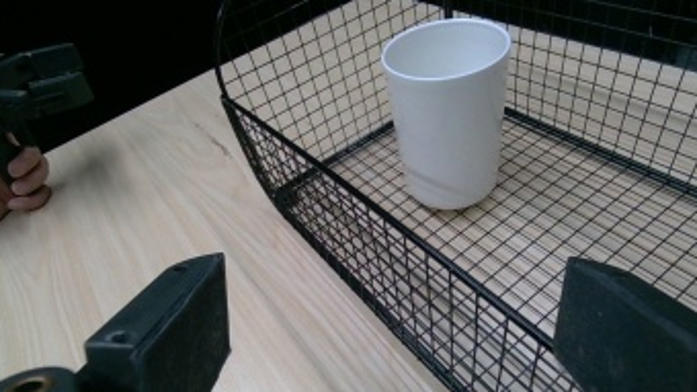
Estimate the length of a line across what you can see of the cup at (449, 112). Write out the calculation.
True span ≈ 6.5 cm
Edge pixels: (392, 112), (503, 112)
Apparent span = 503 − 392 = 111 px
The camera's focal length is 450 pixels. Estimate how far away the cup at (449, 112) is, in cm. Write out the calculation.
Depth = focal length × true span ÷ apparent span = 450 × 6.5 ÷ 111 = 26.4 cm
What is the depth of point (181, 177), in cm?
42.5
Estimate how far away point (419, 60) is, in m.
0.291
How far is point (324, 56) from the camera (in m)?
0.534
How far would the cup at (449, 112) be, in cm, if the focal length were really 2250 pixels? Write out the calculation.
Depth = focal length × true span ÷ apparent span = 2250 × 6.5 ÷ 111 = 131.8 cm
